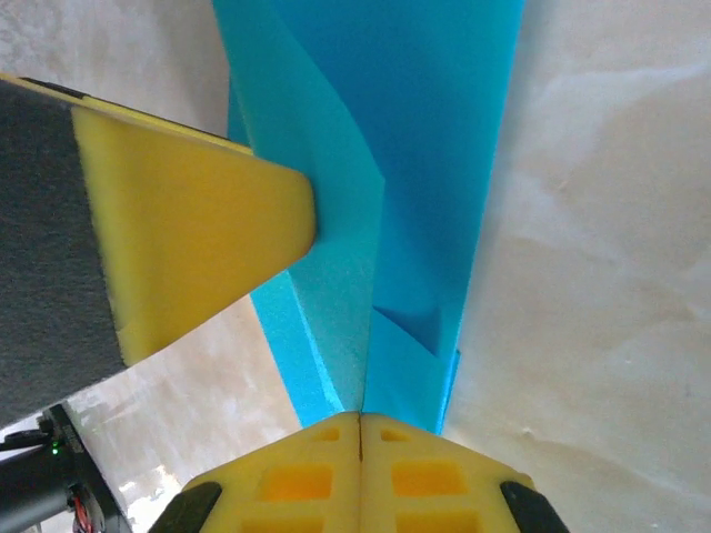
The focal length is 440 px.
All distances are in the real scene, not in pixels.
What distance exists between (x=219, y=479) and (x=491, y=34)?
0.09m

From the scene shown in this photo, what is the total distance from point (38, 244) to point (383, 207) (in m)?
0.06

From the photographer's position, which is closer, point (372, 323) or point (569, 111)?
point (569, 111)

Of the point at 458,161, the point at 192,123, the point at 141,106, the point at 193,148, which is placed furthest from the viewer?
the point at 141,106

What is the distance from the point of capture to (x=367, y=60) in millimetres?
92

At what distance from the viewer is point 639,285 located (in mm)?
69

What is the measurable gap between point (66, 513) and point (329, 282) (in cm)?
47.0

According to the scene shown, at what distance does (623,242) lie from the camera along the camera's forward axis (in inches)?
2.73

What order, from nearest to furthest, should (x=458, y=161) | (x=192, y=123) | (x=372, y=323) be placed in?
(x=458, y=161) → (x=372, y=323) → (x=192, y=123)

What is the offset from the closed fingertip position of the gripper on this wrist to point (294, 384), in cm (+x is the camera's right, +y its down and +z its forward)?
(-2.0, 0.0, 4.4)

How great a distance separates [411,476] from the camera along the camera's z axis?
0.236 ft

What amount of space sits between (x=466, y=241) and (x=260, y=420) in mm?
110

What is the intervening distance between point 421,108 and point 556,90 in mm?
25

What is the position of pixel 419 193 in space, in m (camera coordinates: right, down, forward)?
(0.013, -0.016, 0.091)

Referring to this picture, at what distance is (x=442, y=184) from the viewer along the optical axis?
8.8 centimetres

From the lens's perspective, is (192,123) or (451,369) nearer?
(451,369)

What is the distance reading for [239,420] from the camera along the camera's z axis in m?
0.17

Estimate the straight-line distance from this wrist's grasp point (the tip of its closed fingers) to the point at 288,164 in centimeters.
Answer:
6.1

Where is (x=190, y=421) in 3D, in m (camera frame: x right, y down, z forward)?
(-0.078, 0.071, 0.205)

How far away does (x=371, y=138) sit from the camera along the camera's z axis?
94 millimetres

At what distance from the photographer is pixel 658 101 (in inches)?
2.49

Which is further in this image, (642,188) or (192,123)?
(192,123)

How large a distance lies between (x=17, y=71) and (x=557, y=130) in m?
0.42

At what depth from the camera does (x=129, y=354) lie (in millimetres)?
62

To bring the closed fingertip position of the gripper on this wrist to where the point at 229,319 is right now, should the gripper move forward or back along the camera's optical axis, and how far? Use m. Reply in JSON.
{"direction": "forward", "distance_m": 0.070}

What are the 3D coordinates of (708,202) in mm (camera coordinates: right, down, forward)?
(50, -10, 61)

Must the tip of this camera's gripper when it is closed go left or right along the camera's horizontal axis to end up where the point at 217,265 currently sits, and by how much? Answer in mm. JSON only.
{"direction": "left", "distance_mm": 22}
